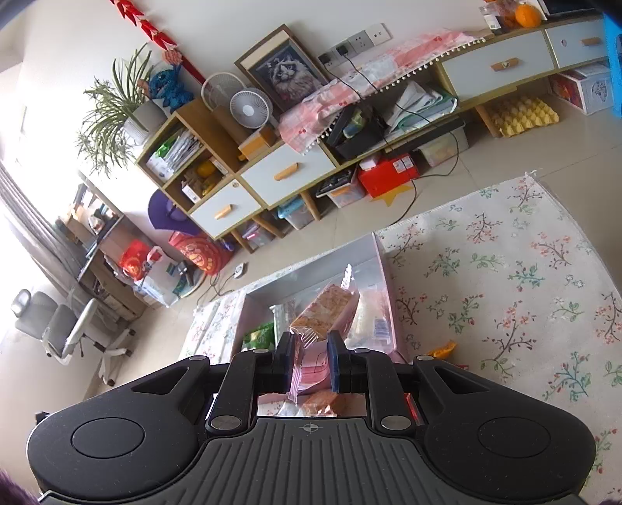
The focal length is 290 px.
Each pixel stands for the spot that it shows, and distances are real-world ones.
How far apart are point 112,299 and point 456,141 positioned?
2.640m

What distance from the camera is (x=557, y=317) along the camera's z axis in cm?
19.9

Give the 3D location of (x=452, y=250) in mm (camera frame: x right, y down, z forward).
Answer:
(176, -23, 335)

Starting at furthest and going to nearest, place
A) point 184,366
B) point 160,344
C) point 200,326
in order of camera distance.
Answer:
point 160,344, point 200,326, point 184,366

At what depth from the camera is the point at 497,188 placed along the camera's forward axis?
0.344 m

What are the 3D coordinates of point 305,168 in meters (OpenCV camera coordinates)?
(-0.026, -0.380, 1.063)

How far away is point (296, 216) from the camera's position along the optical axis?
127.1 cm

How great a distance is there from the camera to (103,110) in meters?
0.965

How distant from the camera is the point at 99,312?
2.031 m

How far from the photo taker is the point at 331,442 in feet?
0.170

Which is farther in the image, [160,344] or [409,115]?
[160,344]

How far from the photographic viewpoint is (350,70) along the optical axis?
0.869 metres

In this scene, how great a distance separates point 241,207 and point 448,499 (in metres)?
1.290

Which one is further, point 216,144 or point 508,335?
point 216,144

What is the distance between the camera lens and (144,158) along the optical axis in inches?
44.22

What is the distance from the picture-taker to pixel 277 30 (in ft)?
2.831

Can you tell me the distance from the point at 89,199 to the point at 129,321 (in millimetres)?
1141

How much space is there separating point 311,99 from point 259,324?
0.870 meters

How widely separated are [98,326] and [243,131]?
2.055 m

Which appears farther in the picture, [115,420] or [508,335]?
[508,335]

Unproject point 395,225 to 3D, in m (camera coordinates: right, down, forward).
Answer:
(0.128, -0.067, 0.436)

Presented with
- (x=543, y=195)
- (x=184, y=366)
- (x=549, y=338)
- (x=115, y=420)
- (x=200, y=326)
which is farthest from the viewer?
(x=200, y=326)

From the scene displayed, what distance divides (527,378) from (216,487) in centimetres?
26.1
